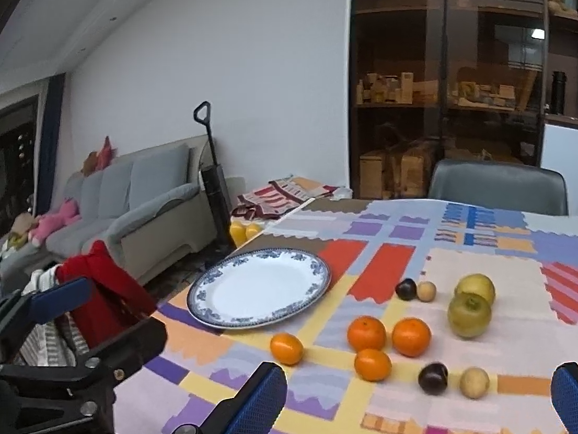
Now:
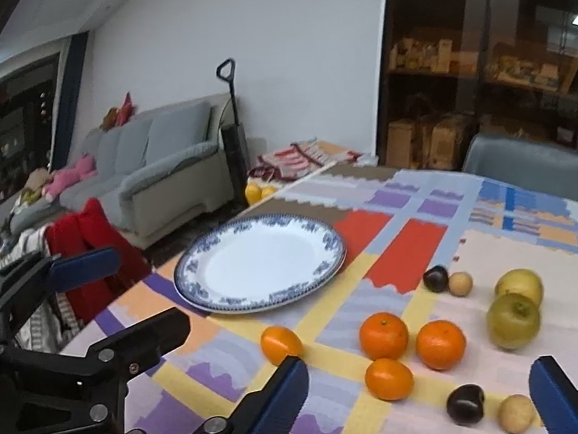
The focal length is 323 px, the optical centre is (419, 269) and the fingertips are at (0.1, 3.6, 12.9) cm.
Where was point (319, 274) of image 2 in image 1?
[310, 294]
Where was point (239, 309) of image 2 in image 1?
[248, 325]
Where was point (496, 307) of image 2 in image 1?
[453, 304]
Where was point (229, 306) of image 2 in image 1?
[240, 323]
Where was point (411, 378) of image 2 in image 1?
[389, 363]
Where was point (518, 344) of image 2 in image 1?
[475, 332]
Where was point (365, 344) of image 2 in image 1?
[352, 341]
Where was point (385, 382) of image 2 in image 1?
[369, 366]
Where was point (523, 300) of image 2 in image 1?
[474, 297]
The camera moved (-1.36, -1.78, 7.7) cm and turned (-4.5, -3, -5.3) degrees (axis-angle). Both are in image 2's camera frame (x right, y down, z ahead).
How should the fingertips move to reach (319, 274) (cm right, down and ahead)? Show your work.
In image 1: (310, 294)
Lens distortion: too large to triangulate
Depth by eye ≈ 33.3 cm
Right of the camera ≈ -10.7 cm
Down from the camera ≈ 0.6 cm
Offset = (right, down, depth) − fingertips = (-10.7, 0.6, 33.3) − (0.1, 3.6, 12.9) = (-10.8, -3.0, 20.4) cm
Would closing now pinch that exact spot? no
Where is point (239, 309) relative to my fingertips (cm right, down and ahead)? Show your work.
In image 1: (248, 325)
Lens distortion: large, but it mostly cancels out here
Corrected for the turn = (248, 325) rotated by (4.5, 3, 5.3) degrees = (267, 283)
Disparity in x = 267 − 239 = 28 px
Pixels from centre = 267 − 419 = -152 px
Depth = (focal length × move right − pixels from centre × move ahead) / disparity = (323 × (-1.36) − (-152) × 7.7) / 28 = (-439.28 − (-1170.4)) / 28 = 731.12 / 28 = 26.1 cm
Right of the camera ≈ -16.5 cm
Down from the camera ≈ 3.7 cm
Offset = (right, down, depth) − fingertips = (-16.5, 3.7, 26.1) − (0.1, 3.6, 12.9) = (-16.6, 0.1, 13.2) cm
Would closing now pinch that exact spot? no
